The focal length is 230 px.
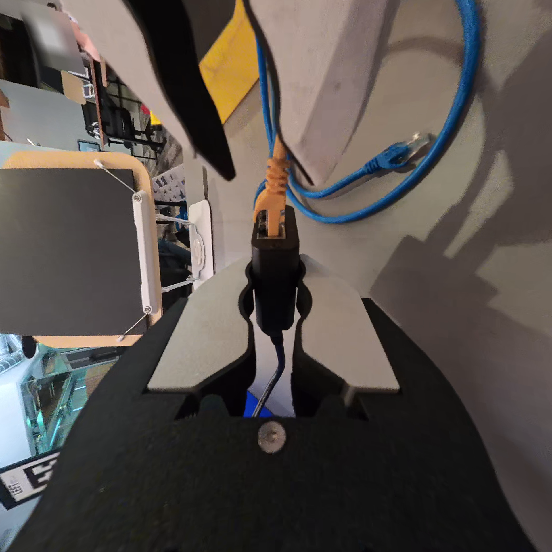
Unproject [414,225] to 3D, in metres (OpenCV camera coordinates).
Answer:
(0.093, -0.034, 0.156)

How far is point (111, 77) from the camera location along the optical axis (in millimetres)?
3634

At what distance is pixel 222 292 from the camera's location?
9.7cm

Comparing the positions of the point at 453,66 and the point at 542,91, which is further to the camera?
the point at 453,66

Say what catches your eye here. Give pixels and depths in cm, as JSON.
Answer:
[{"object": "switch", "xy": [274, 268], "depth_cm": 10.3}]

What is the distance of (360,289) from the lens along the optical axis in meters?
0.197

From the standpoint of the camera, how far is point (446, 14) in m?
0.131

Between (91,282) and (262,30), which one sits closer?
(262,30)

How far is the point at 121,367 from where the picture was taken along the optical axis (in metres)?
0.067

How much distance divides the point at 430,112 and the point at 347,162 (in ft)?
0.208

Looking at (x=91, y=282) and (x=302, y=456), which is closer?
(x=302, y=456)

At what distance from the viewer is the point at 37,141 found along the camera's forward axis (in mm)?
4965

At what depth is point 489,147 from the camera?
0.122 metres

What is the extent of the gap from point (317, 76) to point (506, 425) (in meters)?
0.188

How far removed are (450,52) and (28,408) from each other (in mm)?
6664

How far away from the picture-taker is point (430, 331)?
15.4cm

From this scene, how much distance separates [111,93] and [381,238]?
18.954 feet

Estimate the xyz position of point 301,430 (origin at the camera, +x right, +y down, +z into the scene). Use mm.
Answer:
(5, 33, 50)
